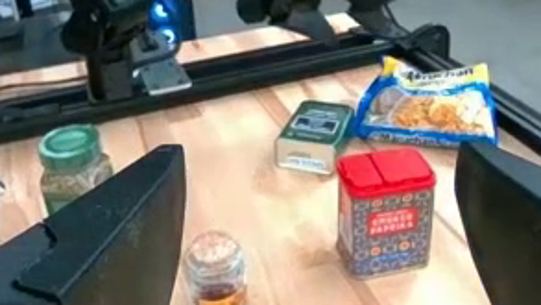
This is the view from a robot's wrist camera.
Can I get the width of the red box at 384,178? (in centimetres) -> Approximately 6.7 cm.
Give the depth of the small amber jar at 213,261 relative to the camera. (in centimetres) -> Approximately 39.1 cm.
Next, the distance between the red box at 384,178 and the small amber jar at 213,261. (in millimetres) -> Approximately 130 mm.
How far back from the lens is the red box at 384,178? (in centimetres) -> Approximately 42.1 cm.
